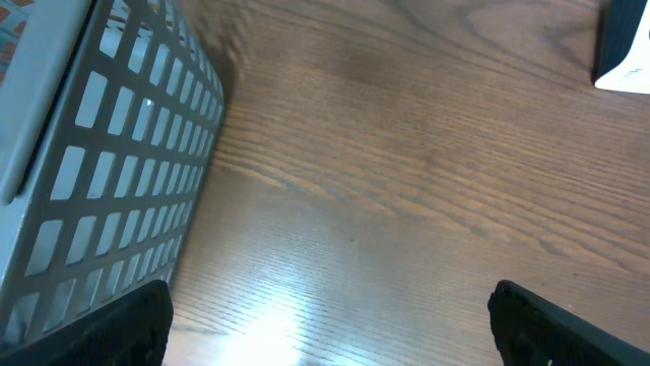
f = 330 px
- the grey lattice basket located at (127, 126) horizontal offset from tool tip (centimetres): 11.5 left
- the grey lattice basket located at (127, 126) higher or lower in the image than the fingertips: higher
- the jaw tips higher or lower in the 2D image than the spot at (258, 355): higher
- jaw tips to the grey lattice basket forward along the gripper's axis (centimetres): 11.5
